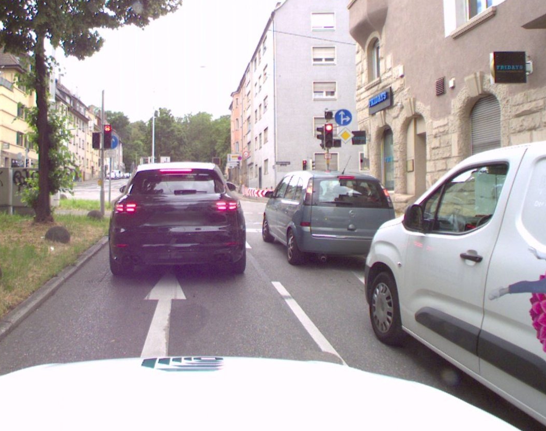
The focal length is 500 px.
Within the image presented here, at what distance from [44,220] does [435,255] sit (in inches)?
373

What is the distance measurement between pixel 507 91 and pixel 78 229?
32.1 feet

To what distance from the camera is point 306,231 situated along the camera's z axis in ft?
27.3

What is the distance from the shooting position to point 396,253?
15.3ft

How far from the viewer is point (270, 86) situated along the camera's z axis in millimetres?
40643

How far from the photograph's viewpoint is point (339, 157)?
3901cm

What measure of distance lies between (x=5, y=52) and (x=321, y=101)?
3146cm

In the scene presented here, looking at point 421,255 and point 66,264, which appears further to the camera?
point 66,264

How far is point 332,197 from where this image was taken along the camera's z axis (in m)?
8.69

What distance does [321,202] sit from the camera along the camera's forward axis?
8.31 meters

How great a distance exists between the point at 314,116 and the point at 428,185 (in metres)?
35.1

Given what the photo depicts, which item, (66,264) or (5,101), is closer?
(66,264)

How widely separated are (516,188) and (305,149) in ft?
117

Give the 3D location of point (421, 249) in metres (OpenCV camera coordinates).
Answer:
(1.10, 0.24, 4.25)

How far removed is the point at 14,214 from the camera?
11737 mm

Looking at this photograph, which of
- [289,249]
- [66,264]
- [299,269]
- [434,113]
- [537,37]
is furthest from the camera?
[434,113]

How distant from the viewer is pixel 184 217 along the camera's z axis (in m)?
6.68

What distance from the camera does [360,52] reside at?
20.0m

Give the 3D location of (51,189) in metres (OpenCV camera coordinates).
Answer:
(-5.37, -0.60, 11.30)

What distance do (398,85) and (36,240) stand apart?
1218 cm

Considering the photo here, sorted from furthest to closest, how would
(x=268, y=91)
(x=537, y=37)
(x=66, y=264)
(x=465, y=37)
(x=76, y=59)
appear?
(x=268, y=91) → (x=465, y=37) → (x=76, y=59) → (x=537, y=37) → (x=66, y=264)

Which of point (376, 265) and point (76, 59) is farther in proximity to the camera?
point (76, 59)

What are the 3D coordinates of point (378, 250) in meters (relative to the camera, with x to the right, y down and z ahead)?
(0.93, 0.30, 5.05)
